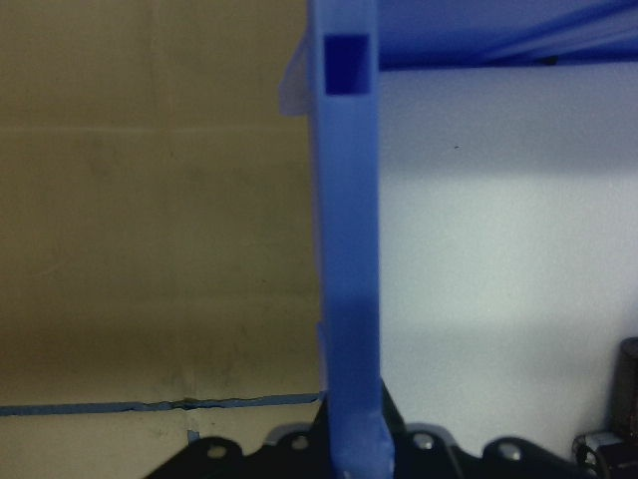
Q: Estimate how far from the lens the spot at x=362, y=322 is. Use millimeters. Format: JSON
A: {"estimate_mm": 91}
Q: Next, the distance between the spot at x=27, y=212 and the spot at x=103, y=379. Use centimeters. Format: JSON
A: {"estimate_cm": 14.8}
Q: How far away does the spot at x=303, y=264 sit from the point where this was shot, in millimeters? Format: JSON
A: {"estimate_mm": 366}
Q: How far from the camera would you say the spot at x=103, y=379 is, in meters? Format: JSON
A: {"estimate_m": 0.382}
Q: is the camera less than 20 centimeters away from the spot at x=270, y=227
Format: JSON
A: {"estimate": false}
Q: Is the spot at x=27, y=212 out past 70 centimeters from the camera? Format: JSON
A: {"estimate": false}
